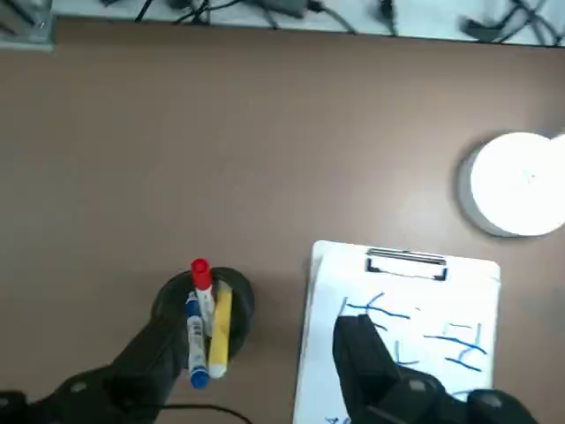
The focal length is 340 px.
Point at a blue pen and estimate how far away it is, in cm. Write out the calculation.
Position in the image: (197, 349)
Endpoints: (189, 293), (200, 388)
Size in the image = sqrt((200 - 189)^2 + (388 - 293)^2) = 96 px
Real size ≈ 8.7 cm
Depth = focal length * real size / size in the image = 340 * 8.7 / 96 = 30.8 cm
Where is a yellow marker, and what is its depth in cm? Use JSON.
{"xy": [222, 315], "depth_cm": 33.3}
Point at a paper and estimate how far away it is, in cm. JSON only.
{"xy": [436, 326], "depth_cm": 39.5}
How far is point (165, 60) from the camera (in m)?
0.430
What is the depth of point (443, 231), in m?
0.408
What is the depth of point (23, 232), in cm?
41.1
